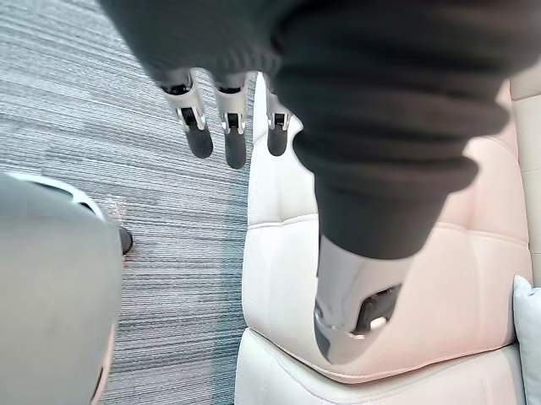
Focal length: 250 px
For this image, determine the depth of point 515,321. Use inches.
17.3 inches
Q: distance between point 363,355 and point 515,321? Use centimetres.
33.9 centimetres
